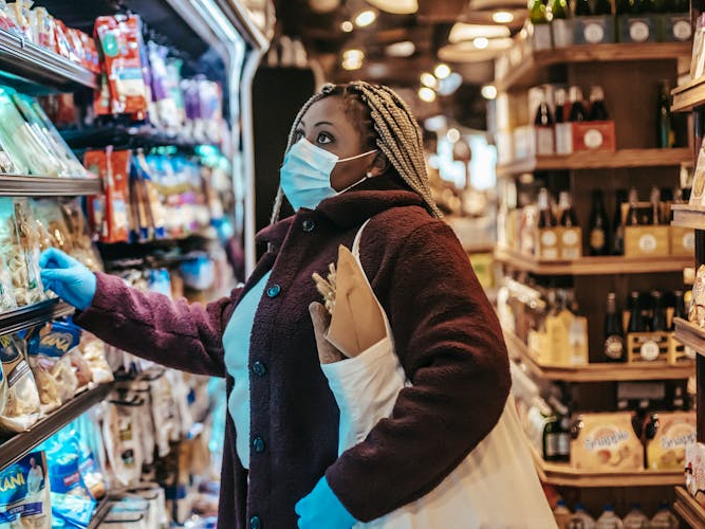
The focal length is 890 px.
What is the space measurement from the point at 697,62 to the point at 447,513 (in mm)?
1763

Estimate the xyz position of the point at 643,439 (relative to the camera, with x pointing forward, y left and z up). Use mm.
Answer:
(4266, -1387, -835)

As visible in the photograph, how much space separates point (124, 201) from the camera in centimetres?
312

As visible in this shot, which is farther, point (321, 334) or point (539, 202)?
point (539, 202)

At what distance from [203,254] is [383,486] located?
8.76 ft

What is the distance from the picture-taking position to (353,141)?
7.14 ft

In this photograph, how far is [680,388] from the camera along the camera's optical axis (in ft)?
14.3

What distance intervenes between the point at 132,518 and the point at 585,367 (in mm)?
2286

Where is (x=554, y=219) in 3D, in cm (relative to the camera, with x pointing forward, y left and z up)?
(450, -102, 23)

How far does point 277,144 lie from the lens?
15.8 feet

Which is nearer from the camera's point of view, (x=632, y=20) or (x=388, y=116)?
(x=388, y=116)

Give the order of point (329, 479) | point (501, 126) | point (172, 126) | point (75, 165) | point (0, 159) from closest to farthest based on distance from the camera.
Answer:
1. point (329, 479)
2. point (0, 159)
3. point (75, 165)
4. point (172, 126)
5. point (501, 126)

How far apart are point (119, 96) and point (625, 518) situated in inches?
123

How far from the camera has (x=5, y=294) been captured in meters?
2.13

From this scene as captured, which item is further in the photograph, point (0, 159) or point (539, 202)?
point (539, 202)

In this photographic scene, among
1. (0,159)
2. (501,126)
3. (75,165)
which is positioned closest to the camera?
(0,159)

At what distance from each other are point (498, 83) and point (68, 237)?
3.37 metres

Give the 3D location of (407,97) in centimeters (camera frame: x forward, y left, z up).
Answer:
(1254, -77, 233)

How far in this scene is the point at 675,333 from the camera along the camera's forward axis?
2.96 meters

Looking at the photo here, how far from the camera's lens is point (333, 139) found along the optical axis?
7.14 ft

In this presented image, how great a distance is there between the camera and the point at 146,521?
3005mm

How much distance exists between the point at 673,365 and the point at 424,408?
2.82 metres

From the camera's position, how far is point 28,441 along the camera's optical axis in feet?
7.00
